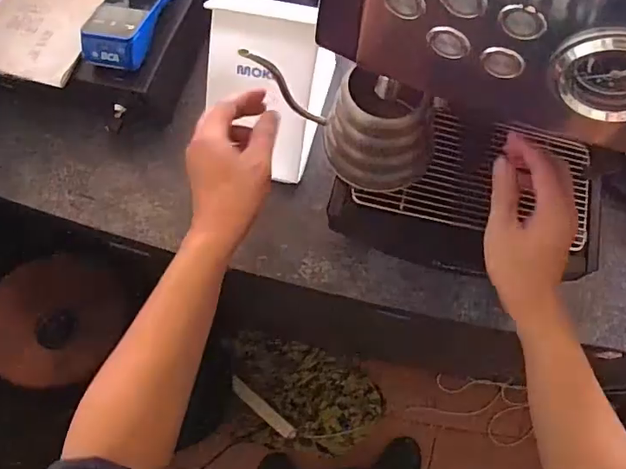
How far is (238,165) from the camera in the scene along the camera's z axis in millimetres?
439

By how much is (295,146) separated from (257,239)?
124 millimetres

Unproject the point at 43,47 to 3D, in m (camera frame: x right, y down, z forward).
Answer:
(-0.357, -0.232, 0.598)

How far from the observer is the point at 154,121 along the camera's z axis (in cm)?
72.0

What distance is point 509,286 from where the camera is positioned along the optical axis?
39.1cm

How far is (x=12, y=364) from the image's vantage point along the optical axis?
86.3 centimetres

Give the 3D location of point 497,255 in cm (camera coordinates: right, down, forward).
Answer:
(14.2, 1.7, 39.5)

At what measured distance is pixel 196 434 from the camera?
1378 mm

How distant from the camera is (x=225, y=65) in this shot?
56.2cm

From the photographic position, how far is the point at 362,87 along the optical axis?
440 millimetres

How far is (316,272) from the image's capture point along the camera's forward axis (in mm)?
633

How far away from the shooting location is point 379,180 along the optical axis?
0.518 metres

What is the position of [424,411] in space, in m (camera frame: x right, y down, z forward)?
(0.295, 0.492, 1.389)
